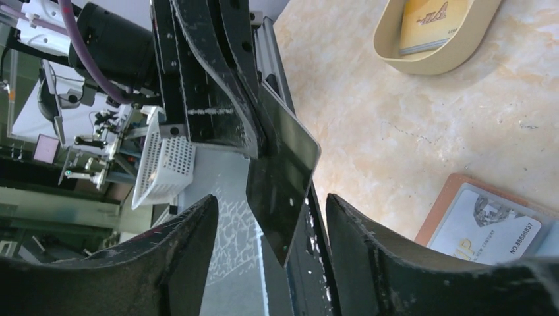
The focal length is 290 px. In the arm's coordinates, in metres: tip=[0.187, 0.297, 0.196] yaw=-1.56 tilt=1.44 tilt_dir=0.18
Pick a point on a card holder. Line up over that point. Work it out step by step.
Card holder: at (454, 197)
Spot straight below the gripper: (272, 199)
Offset right in the picture ≈ 0.029 m
Offset up in the picture ≈ 0.033 m
Picture right, in the arm's axes = (cos(yaw), sin(yaw)) = (cos(-1.56), sin(-1.56)) = (0.011, -1.000)
Picture up, in the arm's axes = (-sin(yaw), cos(yaw)) = (1.000, 0.011)
Move = offset right × picture right + offset up × picture up = 0.029 × (0.011, -1.000) + 0.033 × (1.000, 0.011) = (0.033, -0.029) m
New position = tip + move = (0.187, 0.297) + (0.033, -0.029) = (0.220, 0.268) m
Distance to move = √(0.033² + (-0.029)²) = 0.044 m
Lined up already (within 0.02 m)? 0.044 ≥ 0.02, so no
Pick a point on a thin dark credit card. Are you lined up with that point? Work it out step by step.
Thin dark credit card: at (284, 174)
Spot straight below the gripper: (272, 199)
Offset right in the picture ≈ 0.017 m
Offset up in the picture ≈ 0.007 m
Picture right, in the arm's axes = (cos(yaw), sin(yaw)) = (cos(-1.56), sin(-1.56)) = (0.011, -1.000)
Picture up, in the arm's axes = (-sin(yaw), cos(yaw)) = (1.000, 0.011)
Move = offset right × picture right + offset up × picture up = 0.017 × (0.011, -1.000) + 0.007 × (1.000, 0.011) = (0.007, -0.017) m
New position = tip + move = (0.187, 0.297) + (0.007, -0.017) = (0.194, 0.280) m
Distance to move = √(0.007² + (-0.017)²) = 0.018 m
Lined up (within 0.02 m)? 0.018 < 0.02, so yes
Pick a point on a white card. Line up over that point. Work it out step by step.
White card: at (488, 227)
Spot straight below the gripper: (272, 199)
Offset right in the picture ≈ 0.047 m
Offset up in the picture ≈ 0.003 m
Picture right, in the arm's axes = (cos(yaw), sin(yaw)) = (cos(-1.56), sin(-1.56)) = (0.011, -1.000)
Picture up, in the arm's axes = (-sin(yaw), cos(yaw)) = (1.000, 0.011)
Move = offset right × picture right + offset up × picture up = 0.047 × (0.011, -1.000) + 0.003 × (1.000, 0.011) = (0.004, -0.047) m
New position = tip + move = (0.187, 0.297) + (0.004, -0.047) = (0.191, 0.250) m
Distance to move = √(0.004² + (-0.047)²) = 0.047 m
Lined up already (within 0.02 m)? 0.047 ≥ 0.02, so no
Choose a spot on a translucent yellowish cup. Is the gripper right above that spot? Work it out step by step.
Translucent yellowish cup: at (436, 61)
Spot straight below the gripper: (272, 199)
Offset right in the picture ≈ 0.057 m
Offset up in the picture ≈ 0.154 m
Picture right, in the arm's axes = (cos(yaw), sin(yaw)) = (cos(-1.56), sin(-1.56)) = (0.011, -1.000)
Picture up, in the arm's axes = (-sin(yaw), cos(yaw)) = (1.000, 0.011)
Move = offset right × picture right + offset up × picture up = 0.057 × (0.011, -1.000) + 0.154 × (1.000, 0.011) = (0.155, -0.055) m
New position = tip + move = (0.187, 0.297) + (0.155, -0.055) = (0.342, 0.242) m
Distance to move = √(0.155² + (-0.055)²) = 0.164 m
Lined up (within 0.02 m)? 0.164 ≥ 0.02, so no
